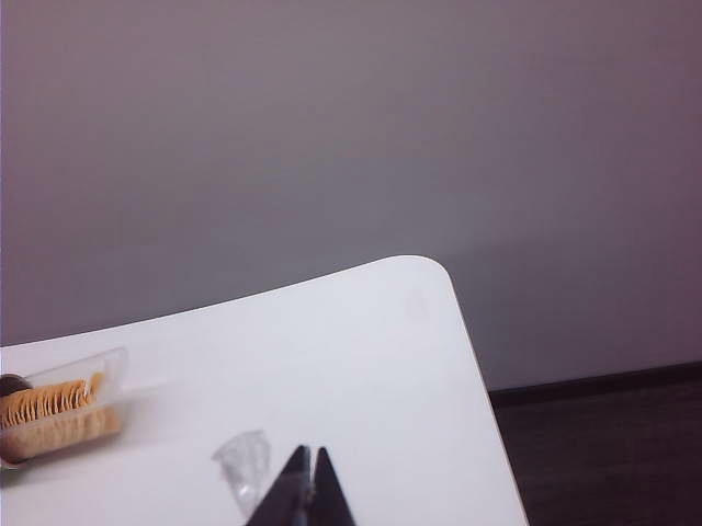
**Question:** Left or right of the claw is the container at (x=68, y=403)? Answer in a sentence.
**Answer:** To grasp the container at (x=68, y=403), the jaws have to slide left.

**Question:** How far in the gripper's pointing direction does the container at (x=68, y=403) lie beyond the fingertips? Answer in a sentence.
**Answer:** Depth-wise, along the approach, the container at (x=68, y=403) lies in front of the fingers by 196 millimetres.

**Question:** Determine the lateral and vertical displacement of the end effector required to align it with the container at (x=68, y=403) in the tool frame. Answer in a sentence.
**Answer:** The alignment correction needed for the container at (x=68, y=403) in the gripper frame is 210 millimetres left and 204 millimetres down.

